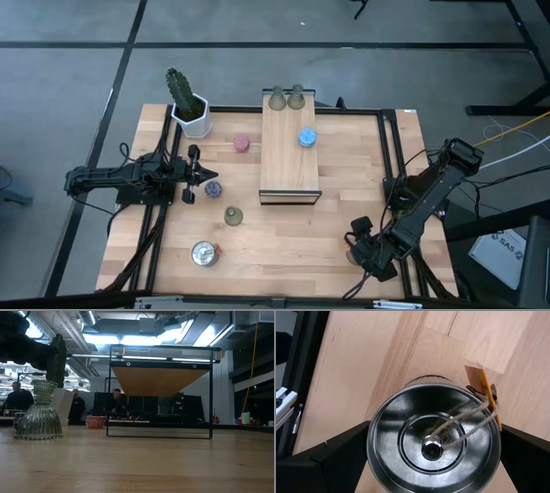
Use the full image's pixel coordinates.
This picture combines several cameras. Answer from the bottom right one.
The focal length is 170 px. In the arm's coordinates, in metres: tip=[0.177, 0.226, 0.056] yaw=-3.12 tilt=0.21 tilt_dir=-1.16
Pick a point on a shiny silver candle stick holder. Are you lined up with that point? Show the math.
Shiny silver candle stick holder: at (434, 444)
Spot straight below the gripper: (434, 430)
Offset right in the image ≈ 0.000 m
Offset up in the image ≈ 0.000 m
Image right, in the arm's axes = (cos(yaw), sin(yaw)) = (cos(-3.12), sin(-3.12)) = (-1.000, -0.022)
Image up, in the arm's axes = (-sin(yaw), cos(yaw)) = (0.022, -1.000)
Move = offset right × image right + offset up × image up = 0.000 × (-1.000, -0.022) + 0.000 × (0.022, -1.000) = (0.000, 0.000) m
Target = tip + move = (0.177, 0.226) + (0.000, 0.000) = (0.177, 0.226) m
Length of the move = √(0.000² + 0.000²) = 0.000 m
Lined up (within 0.02 m)? 0.000 < 0.02, so yes
